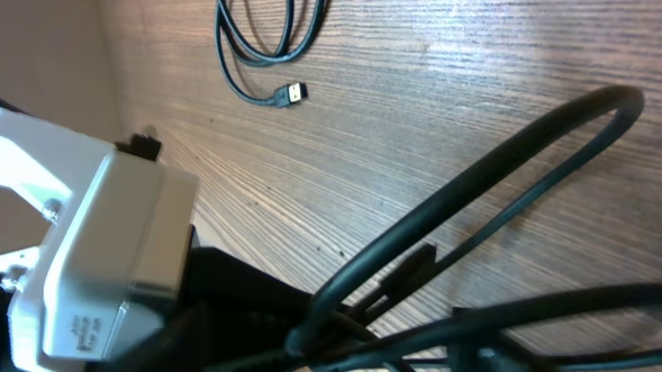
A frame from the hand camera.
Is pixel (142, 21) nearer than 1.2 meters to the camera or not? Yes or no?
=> yes
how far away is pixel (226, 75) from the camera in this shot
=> 0.337 meters
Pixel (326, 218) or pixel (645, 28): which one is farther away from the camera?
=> pixel (326, 218)
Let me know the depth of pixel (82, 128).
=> 0.708 meters
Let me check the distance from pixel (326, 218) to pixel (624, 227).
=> 0.190 meters
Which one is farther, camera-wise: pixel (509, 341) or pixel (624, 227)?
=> pixel (624, 227)
